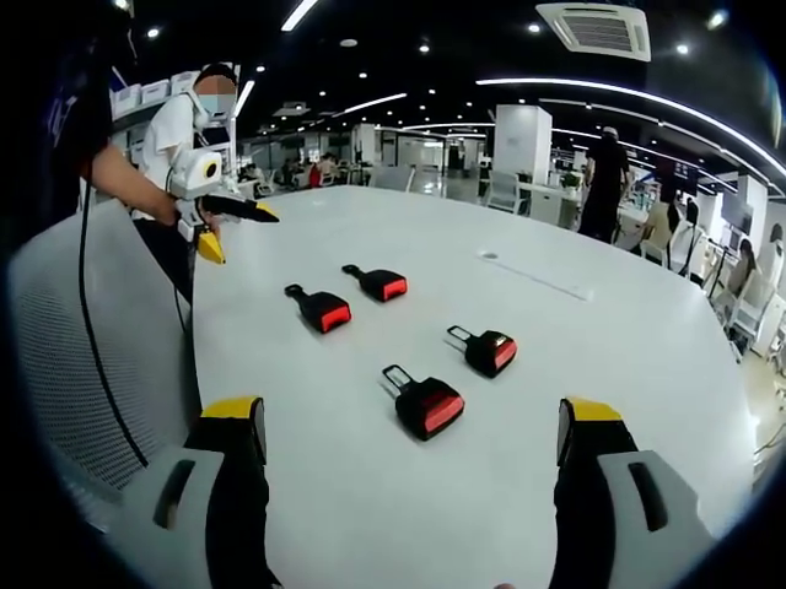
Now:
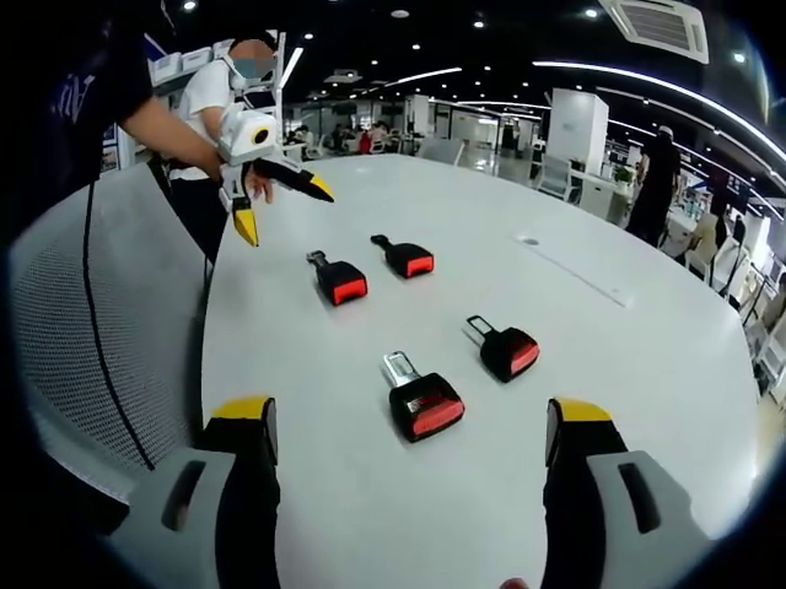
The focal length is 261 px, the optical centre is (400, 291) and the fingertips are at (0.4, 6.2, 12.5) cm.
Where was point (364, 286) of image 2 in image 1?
[347, 312]
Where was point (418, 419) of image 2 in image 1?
[428, 417]
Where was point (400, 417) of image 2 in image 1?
[409, 421]
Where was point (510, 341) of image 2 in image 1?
[490, 342]
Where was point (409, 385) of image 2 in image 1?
[411, 392]
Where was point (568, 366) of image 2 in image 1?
[544, 356]
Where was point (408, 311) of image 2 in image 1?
[391, 329]
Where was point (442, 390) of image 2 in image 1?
[444, 390]
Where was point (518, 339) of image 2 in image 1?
[497, 339]
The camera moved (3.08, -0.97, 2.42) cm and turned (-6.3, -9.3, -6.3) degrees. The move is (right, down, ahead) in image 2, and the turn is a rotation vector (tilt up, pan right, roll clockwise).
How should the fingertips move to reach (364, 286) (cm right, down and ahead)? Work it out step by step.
Match in image 1: (347, 312)
Lens distortion: small
Corrected for the turn = (347, 312) rotated by (6.3, 9.3, 6.3) degrees = (390, 280)
Shift in x = 390 - 364 = 26 px
Pixels from centre = 390 - 400 = -10 px
Depth = (focal length × move right - pixels from centre × move ahead) / shift = (261 × 3.08 - (-10) × 2.42) / 26 = (803.88 - (-24.2)) / 26 = 828.08 / 26 = 31.8 cm
Right of the camera = (x - centre x) × depth / focal length = (364 - 400) × 31.8 / 261 = -4.4 cm
Down from the camera = (y - centre y) × depth / focal length = (286 - 291) × 31.8 / 261 = -0.6 cm
Offset = (right, down, depth) - fingertips = (-4.4, -0.6, 31.8) - (0.4, 6.2, 12.5) = (-4.8, -6.8, 19.3) cm
Between the fingers? no
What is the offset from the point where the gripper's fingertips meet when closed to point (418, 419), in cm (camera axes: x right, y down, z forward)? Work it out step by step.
Match in image 1: (428, 417)
Lens distortion: small
Corrected for the turn = (428, 417) rotated by (6.3, 9.3, 6.3) degrees = (457, 391)
Shift in x = 457 - 418 = 39 px
Pixels from centre = 457 - 400 = 57 px
Depth = (focal length × move right - pixels from centre × move ahead) / shift = (261 × 3.08 - 57 × 2.42) / 39 = (803.88 - 137.94) / 39 = 665.94 / 39 = 17.1 cm
Right of the camera ≈ 1.3 cm
Down from the camera ≈ 9.2 cm
Offset = (right, down, depth) - fingertips = (1.3, 9.2, 17.1) - (0.4, 6.2, 12.5) = (0.9, 3.0, 4.6) cm
Between the fingers? no
